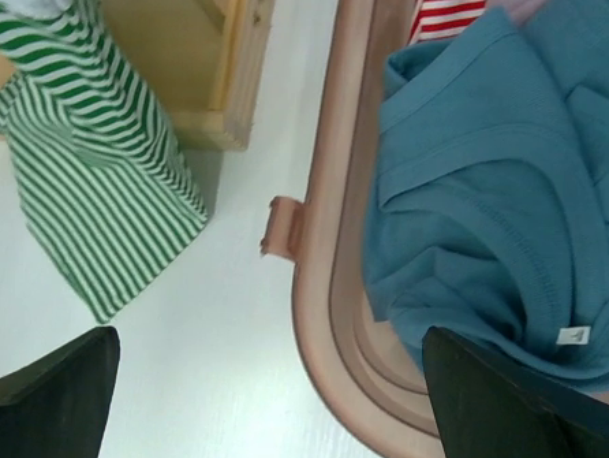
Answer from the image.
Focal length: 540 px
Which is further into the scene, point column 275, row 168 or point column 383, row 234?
point column 275, row 168
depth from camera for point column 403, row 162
354 millimeters
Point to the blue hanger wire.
I don't see any blue hanger wire in this image.
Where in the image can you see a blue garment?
column 515, row 208
